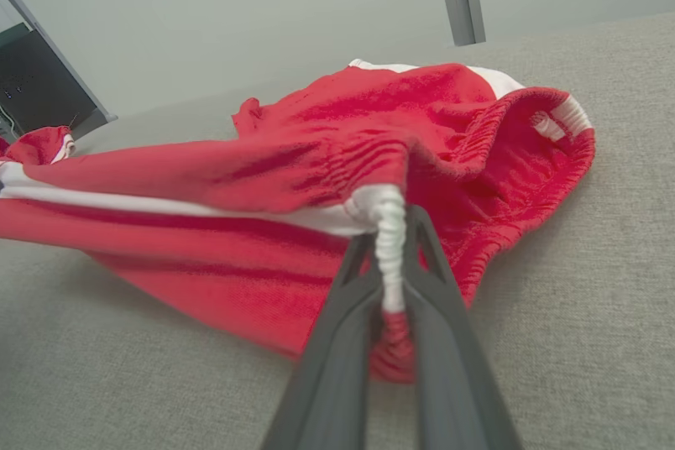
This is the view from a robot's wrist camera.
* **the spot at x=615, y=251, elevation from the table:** 0 mm.
